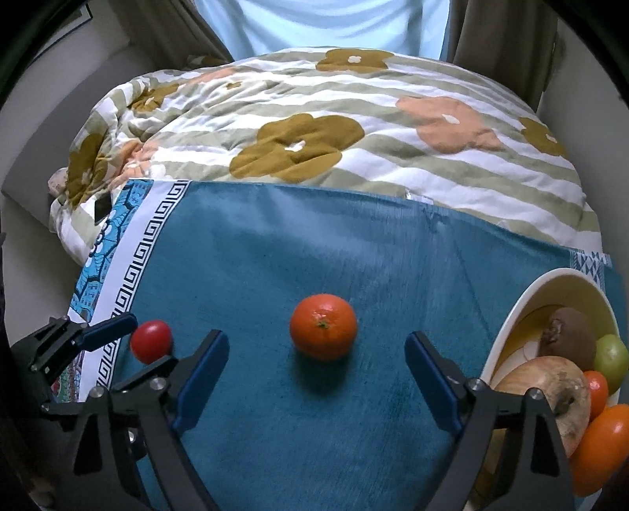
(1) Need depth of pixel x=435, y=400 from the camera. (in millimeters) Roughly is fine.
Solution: 72
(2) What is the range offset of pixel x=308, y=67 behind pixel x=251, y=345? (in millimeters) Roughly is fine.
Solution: 511
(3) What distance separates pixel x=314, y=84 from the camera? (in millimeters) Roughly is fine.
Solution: 592
